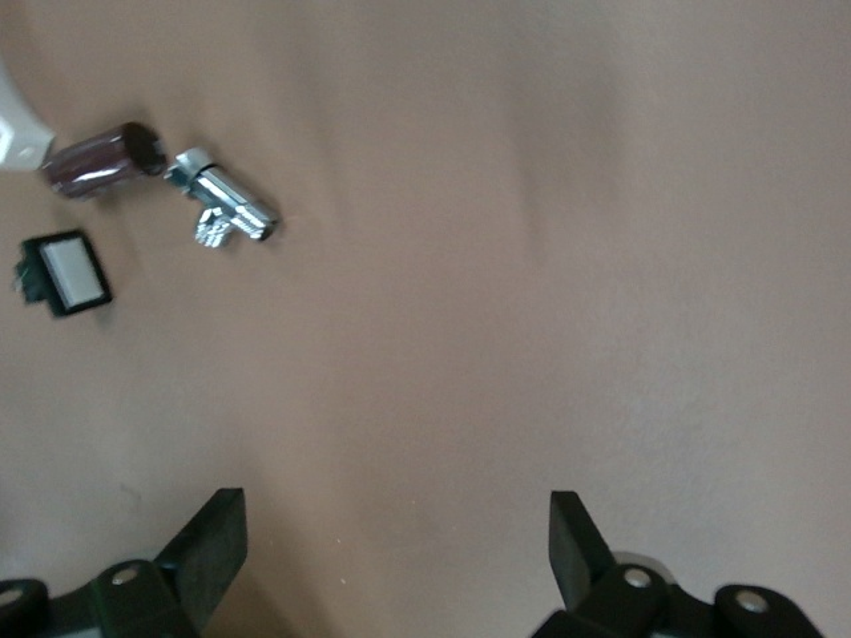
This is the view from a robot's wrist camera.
The estimate for the length of the dark cylinder is 6.6 centimeters.
